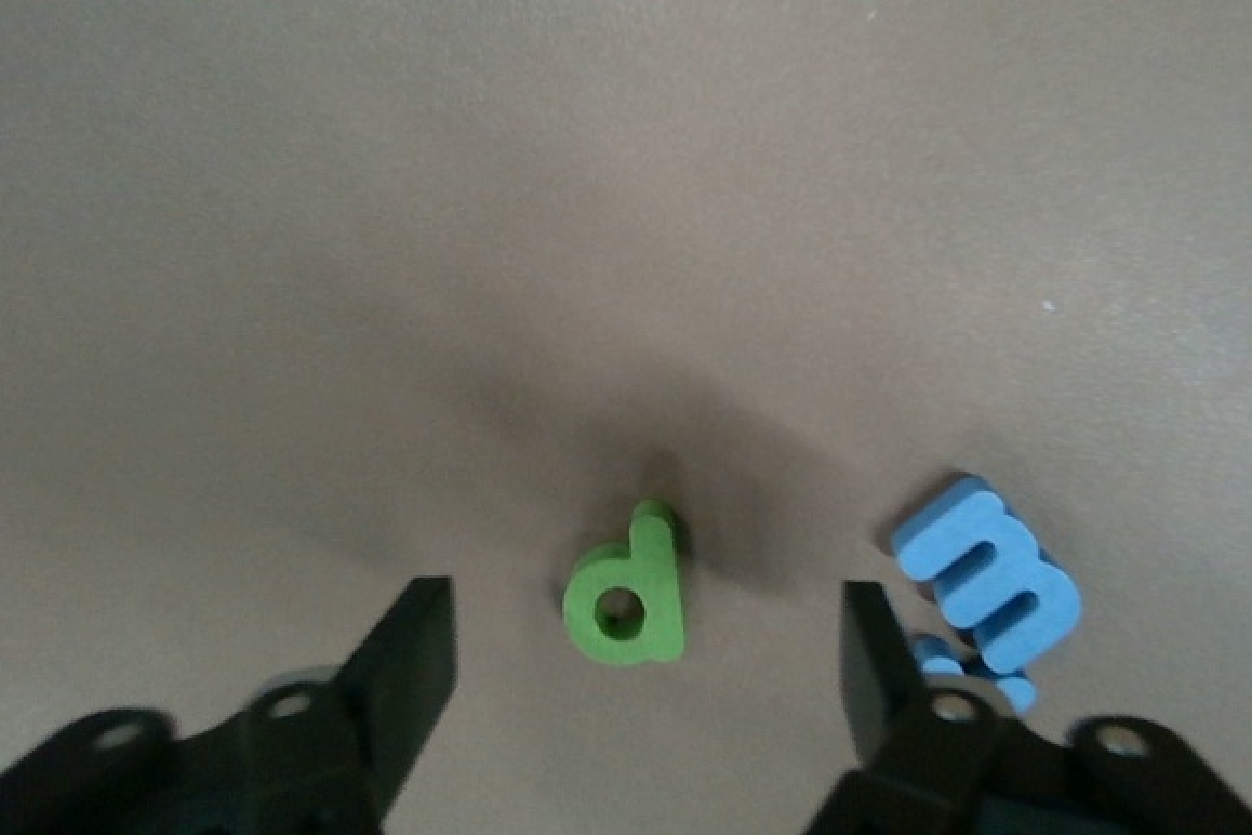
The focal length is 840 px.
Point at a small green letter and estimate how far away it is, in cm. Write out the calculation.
Location: (641, 570)
Edge pixels: (568, 588), (678, 579)
Apparent size = sqrt((678 - 568)^2 + (588 - 579)^2) = 110 px
Physical size ≈ 2.2 cm
Distance = focal length * physical size / apparent size = 840 * 2.2 / 110 = 16.8 cm
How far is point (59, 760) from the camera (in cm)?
9.8
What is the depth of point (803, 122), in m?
0.158
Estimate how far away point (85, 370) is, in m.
0.171
